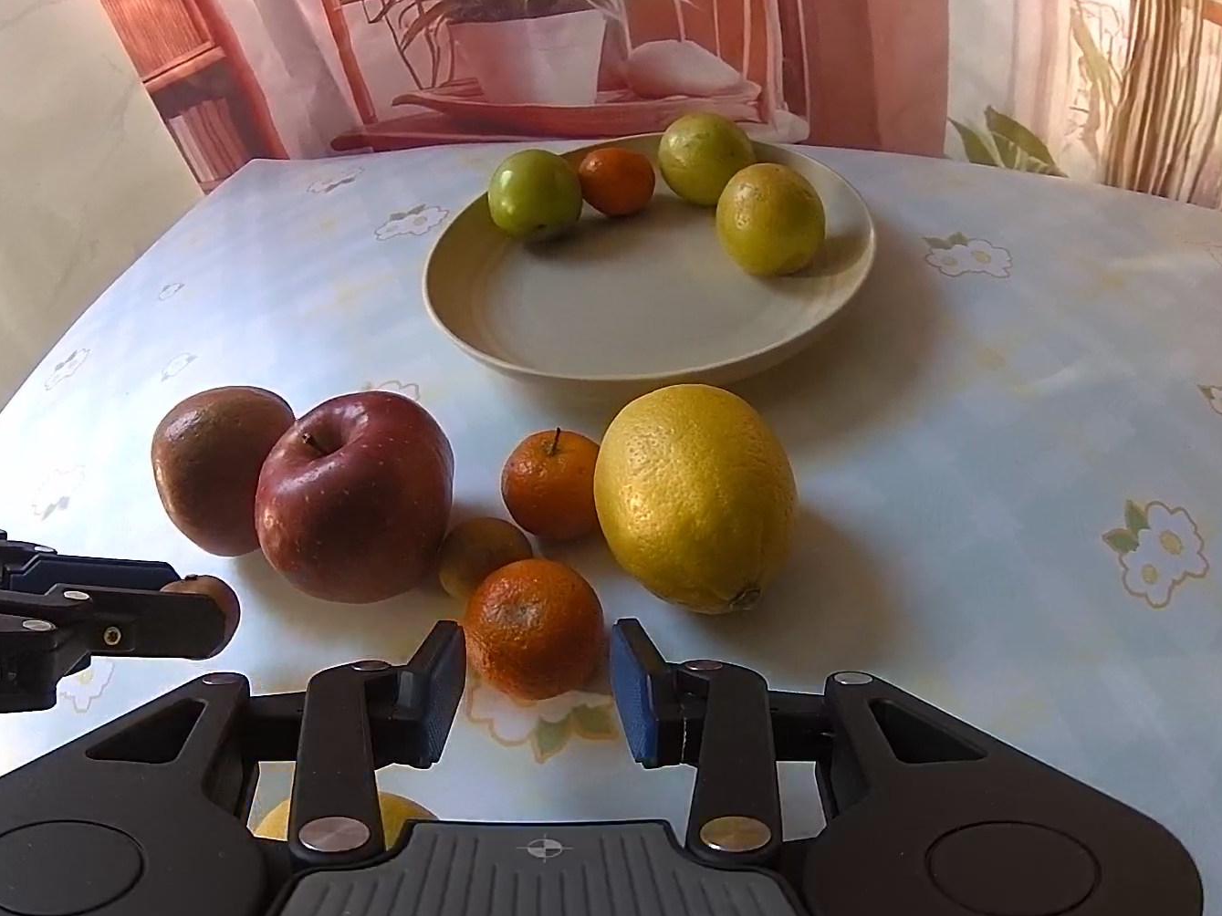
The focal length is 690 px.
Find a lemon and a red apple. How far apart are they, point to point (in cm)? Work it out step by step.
Lemon: pixel (692, 477), depth ≈ 16.0 cm
Red apple: pixel (351, 506), depth ≈ 18.1 cm
Difference in the image plane ≈ 8.7 cm
Depth difference = 18.1 - 16.0 = 2.1 cm
Total distance = √(difference in the image plane² + depth difference²) = √(8.7² + 2.1²) = 8.9 cm
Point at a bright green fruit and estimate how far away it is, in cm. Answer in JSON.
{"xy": [534, 193], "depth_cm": 29.9}
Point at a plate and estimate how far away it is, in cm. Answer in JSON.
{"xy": [641, 300], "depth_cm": 27.8}
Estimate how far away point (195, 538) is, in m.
0.220
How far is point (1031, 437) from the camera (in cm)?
19.2
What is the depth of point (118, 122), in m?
0.791
